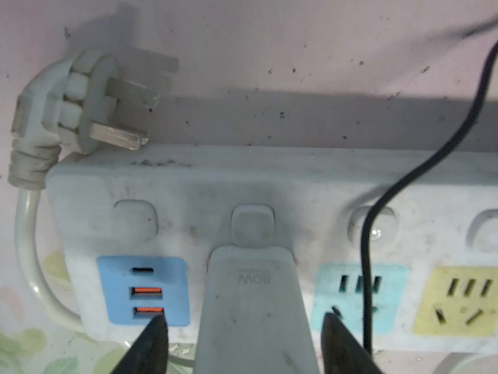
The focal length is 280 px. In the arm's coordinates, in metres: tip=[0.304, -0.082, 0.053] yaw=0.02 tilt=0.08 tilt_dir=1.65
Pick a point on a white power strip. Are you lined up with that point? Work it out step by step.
White power strip: at (328, 178)
Spot straight below the gripper: (239, 239)
Error right in the image ≈ 0.029 m
Error up in the image ≈ 0.044 m
Image right, in the arm's axes = (cos(yaw), sin(yaw)) = (cos(0.02), sin(0.02)) = (1.000, 0.020)
Image up, in the arm's axes = (-sin(yaw), cos(yaw)) = (-0.020, 1.000)
Move = error right × image right + error up × image up = 0.029 × (1.000, 0.020) + 0.044 × (-0.020, 1.000) = (0.028, 0.045) m
New position = tip + move = (0.304, -0.082) + (0.028, 0.045) = (0.332, -0.037) m
Length of the move = √(0.028² + 0.045²) = 0.053 m
Lined up (within 0.02 m)? 0.053 ≥ 0.02, so no
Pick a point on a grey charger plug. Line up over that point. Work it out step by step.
Grey charger plug: at (251, 282)
Spot straight below the gripper: (239, 239)
Error right in the image ≈ 0.003 m
Error up in the image ≈ 0.019 m (as if seen from straight overhead; perspective puts the point's pixel below the landing spot)
Image right, in the arm's axes = (cos(yaw), sin(yaw)) = (cos(0.02), sin(0.02)) = (1.000, 0.020)
Image up, in the arm's axes = (-sin(yaw), cos(yaw)) = (-0.020, 1.000)
Move = error right × image right + error up × image up = 0.003 × (1.000, 0.020) + 0.019 × (-0.020, 1.000) = (0.003, 0.019) m
New position = tip + move = (0.304, -0.082) + (0.003, 0.019) = (0.307, -0.063) m
Length of the move = √(0.003² + 0.019²) = 0.019 m
Lined up before moving (within 0.02 m)? 0.019 < 0.02, so yes
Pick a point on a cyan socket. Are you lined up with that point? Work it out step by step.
Cyan socket: at (356, 298)
Spot straight below the gripper: (239, 239)
Error right in the image ≈ 0.046 m
Error up in the image ≈ -0.002 m
Image right, in the arm's axes = (cos(yaw), sin(yaw)) = (cos(0.02), sin(0.02)) = (1.000, 0.020)
Image up, in the arm's axes = (-sin(yaw), cos(yaw)) = (-0.020, 1.000)
Move = error right × image right + error up × image up = 0.046 × (1.000, 0.020) + (-0.002) × (-0.020, 1.000) = (0.046, -0.001) m
New position = tip + move = (0.304, -0.082) + (0.046, -0.001) = (0.350, -0.083) m
Length of the move = √(0.046² + (-0.001)²) = 0.046 m
Lined up (within 0.02 m)? 0.046 ≥ 0.02, so no
